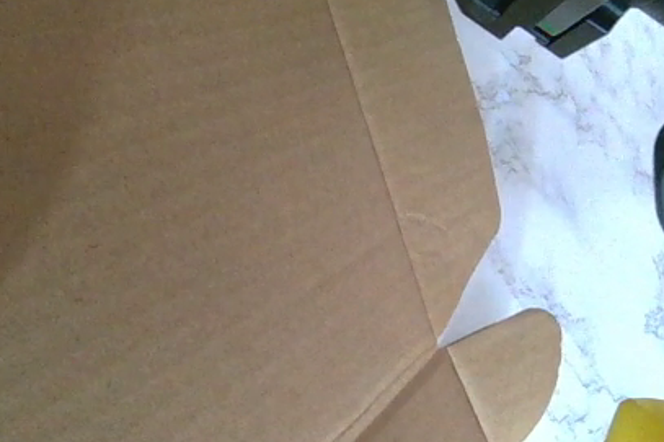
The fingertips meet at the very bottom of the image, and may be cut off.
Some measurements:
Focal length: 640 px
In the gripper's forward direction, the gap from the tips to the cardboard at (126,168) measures 5.3 centimetres.
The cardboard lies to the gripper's left.
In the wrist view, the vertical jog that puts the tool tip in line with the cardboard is 1.9 centimetres up.
